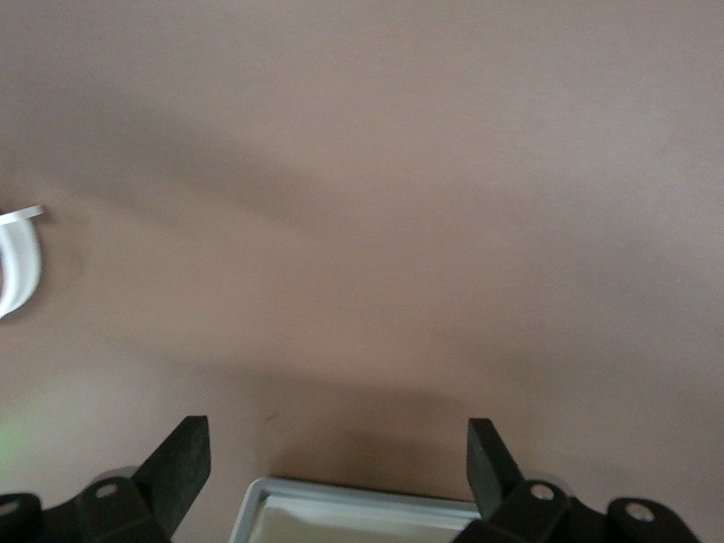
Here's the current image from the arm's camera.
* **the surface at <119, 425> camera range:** 447 millimeters
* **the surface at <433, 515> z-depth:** 442 millimeters
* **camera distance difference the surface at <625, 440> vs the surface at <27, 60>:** 97 millimeters
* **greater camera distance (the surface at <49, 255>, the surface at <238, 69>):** the surface at <49, 255>
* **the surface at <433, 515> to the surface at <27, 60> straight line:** 519 millimeters
